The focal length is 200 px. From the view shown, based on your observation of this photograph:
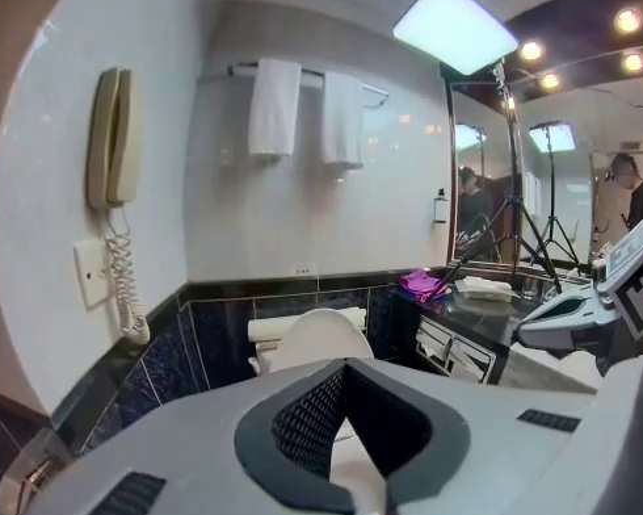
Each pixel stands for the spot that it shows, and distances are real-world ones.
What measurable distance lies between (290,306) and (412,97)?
1.100 m

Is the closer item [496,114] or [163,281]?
[163,281]

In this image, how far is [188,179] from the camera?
573 millimetres

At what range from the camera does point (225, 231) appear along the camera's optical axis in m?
0.633

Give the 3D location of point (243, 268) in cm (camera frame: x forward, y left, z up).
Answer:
(66.7, 26.9, -3.8)

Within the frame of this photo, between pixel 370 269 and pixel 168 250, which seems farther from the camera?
pixel 370 269

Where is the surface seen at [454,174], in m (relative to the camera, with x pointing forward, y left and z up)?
(0.856, -0.687, 0.442)

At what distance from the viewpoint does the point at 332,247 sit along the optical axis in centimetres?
74.5

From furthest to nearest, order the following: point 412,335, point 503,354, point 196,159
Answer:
1. point 412,335
2. point 196,159
3. point 503,354

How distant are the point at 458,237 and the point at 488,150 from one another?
2.151 ft

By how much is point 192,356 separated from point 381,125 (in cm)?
113.9

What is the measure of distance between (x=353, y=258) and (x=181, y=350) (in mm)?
671

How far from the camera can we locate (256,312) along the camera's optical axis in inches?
27.57

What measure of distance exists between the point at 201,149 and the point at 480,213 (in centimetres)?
138.4

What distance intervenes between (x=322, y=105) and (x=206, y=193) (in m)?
0.486

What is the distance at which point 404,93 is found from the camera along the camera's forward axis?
0.727m

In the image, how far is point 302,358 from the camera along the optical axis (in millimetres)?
548

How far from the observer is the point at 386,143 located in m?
0.740

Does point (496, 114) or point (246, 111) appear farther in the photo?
point (496, 114)

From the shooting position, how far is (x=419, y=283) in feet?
2.629

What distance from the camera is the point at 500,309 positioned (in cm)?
56.7

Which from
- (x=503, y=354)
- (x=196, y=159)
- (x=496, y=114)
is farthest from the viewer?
(x=496, y=114)

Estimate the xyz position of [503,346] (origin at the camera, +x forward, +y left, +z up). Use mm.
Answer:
(371, -471, -237)
